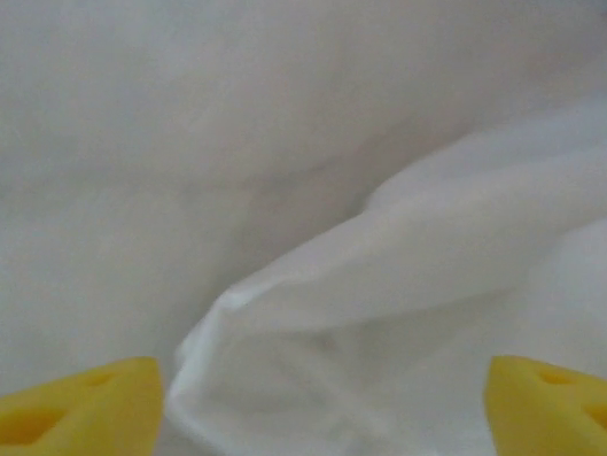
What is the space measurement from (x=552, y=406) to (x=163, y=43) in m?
0.22

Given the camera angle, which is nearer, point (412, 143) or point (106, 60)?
point (106, 60)

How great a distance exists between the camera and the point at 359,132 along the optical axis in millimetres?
271

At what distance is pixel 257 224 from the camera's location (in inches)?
8.74

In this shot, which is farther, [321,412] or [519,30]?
[519,30]

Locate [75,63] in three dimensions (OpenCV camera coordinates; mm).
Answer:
(-100, -72, 196)

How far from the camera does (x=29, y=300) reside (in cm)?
16.8

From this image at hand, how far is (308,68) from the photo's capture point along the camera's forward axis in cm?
26.3

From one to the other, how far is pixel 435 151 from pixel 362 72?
0.239 feet

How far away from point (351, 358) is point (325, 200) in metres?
0.09

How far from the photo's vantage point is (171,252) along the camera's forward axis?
19.8cm

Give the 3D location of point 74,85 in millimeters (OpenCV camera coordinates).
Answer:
(-99, -61, 194)

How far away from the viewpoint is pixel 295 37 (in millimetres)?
265

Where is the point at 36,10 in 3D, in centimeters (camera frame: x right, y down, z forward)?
(-11.5, -9.4, 19.3)

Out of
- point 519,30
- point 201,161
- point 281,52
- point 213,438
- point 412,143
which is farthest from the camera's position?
point 519,30

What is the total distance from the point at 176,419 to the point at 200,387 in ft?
0.05

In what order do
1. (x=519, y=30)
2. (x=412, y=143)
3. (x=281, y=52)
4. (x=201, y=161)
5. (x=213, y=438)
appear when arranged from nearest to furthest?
(x=213, y=438), (x=201, y=161), (x=281, y=52), (x=412, y=143), (x=519, y=30)

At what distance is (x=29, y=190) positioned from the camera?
0.18m

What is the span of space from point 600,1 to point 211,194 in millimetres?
604

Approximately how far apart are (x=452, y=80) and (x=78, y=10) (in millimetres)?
253

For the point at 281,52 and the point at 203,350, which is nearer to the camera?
the point at 203,350

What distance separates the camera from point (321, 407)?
0.20 m

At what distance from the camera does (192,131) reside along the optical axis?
0.22 m
